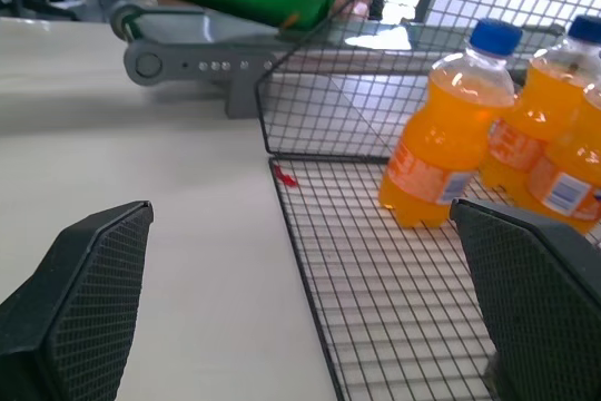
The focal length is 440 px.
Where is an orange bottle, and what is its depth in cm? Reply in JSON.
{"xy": [441, 149], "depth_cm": 30.3}
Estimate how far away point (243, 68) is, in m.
0.411
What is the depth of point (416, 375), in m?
0.248
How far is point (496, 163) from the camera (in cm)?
39.9
